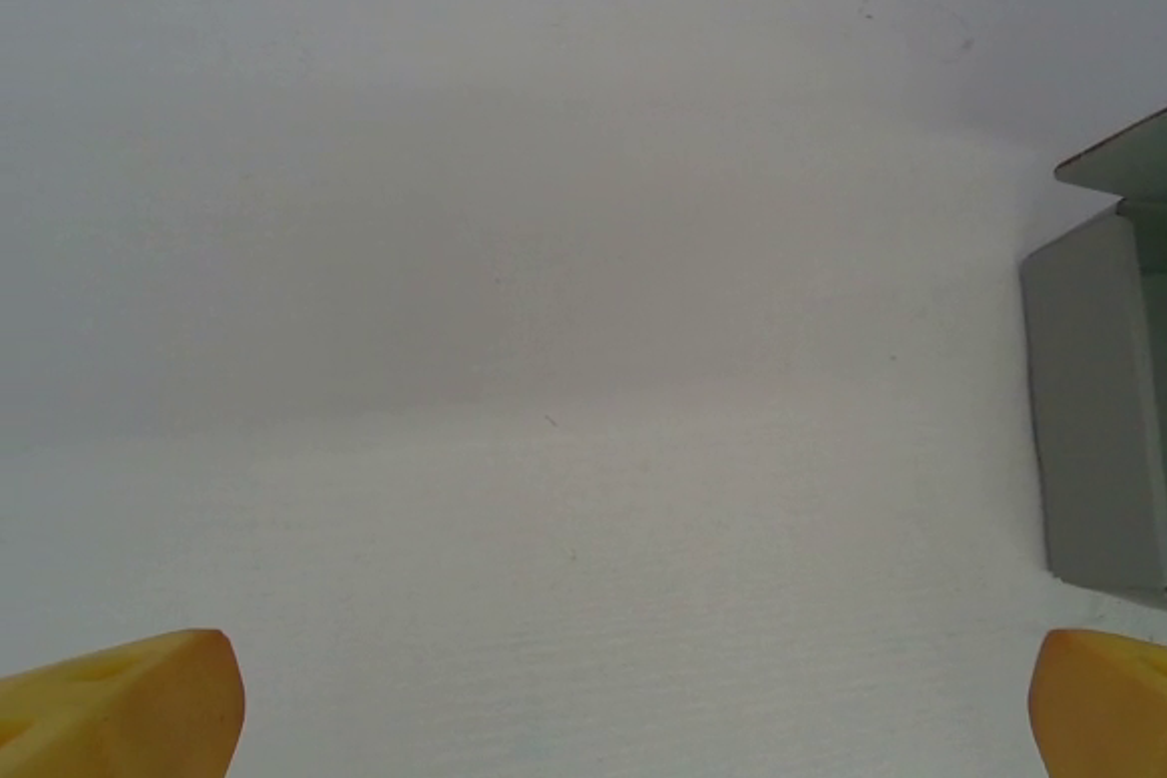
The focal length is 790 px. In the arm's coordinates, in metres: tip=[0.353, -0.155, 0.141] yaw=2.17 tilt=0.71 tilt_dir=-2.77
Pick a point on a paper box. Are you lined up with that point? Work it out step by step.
Paper box: pixel (1119, 438)
Spot straight below the gripper: (558, 610)
Gap right in the picture ≈ 0.148 m
Gap up in the picture ≈ 0.046 m
Picture right, in the arm's axes = (cos(yaw), sin(yaw)) = (cos(2.17), sin(2.17)) = (-0.564, 0.826)
Picture up, in the arm's axes = (-sin(yaw), cos(yaw)) = (-0.826, -0.564)
Move = gap right · picture right + gap up · picture up = 0.148 · (-0.564, 0.826) + 0.046 · (-0.826, -0.564) = (-0.121, 0.096) m
New position = tip + move = (0.353, -0.155) + (-0.121, 0.096) = (0.232, -0.059) m
Length of the move = √((-0.121)² + 0.096²) = 0.154 m
Lined up (within 0.02 m)? 0.154 ≥ 0.02, so no
